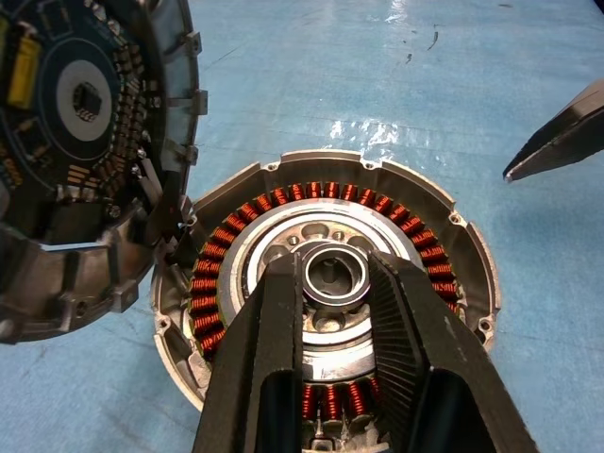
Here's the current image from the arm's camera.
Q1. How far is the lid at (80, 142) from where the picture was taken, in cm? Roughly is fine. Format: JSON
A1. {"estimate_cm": 8}

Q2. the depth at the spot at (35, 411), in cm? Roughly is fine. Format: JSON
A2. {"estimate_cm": 11}

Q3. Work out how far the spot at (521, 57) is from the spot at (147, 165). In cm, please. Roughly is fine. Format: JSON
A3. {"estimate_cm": 24}

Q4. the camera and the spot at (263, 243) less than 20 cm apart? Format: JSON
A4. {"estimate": true}

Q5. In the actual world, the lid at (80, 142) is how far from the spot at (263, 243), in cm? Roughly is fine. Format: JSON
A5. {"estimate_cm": 6}

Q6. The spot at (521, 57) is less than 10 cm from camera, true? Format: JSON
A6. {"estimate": false}

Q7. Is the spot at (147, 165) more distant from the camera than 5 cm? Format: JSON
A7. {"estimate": true}

